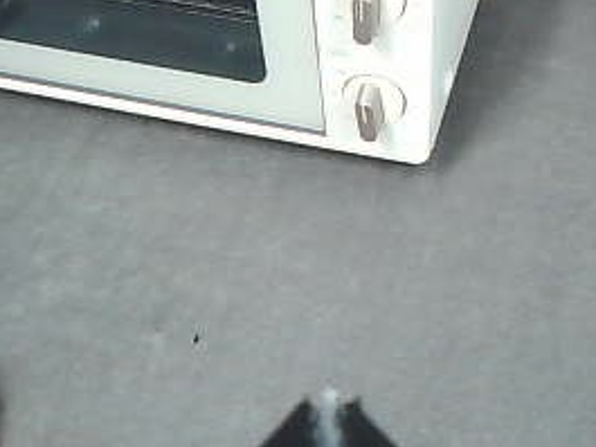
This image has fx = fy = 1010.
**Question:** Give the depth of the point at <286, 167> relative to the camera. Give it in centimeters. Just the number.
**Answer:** 65.1

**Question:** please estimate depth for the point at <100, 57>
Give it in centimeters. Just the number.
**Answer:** 62.4

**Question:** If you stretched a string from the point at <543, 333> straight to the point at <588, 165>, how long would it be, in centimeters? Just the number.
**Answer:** 13.1

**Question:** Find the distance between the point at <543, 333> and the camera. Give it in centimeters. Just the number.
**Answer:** 56.5

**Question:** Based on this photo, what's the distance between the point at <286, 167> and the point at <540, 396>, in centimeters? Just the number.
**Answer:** 21.8

